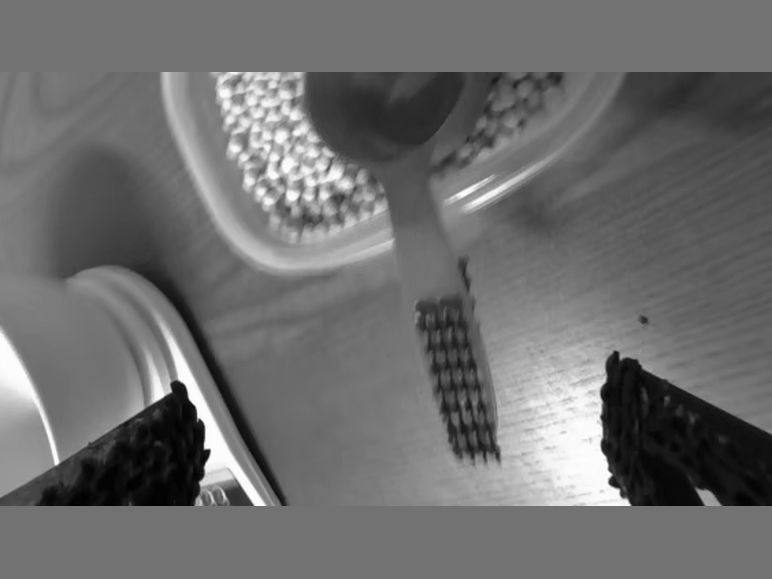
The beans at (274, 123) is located 13.2 cm from the end effector's fingertips.
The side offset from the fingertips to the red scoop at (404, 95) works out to 0.6 cm to the right.
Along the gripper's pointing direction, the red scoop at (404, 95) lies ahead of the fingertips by 9.8 cm.
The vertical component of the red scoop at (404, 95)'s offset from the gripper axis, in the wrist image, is 5.8 cm up.
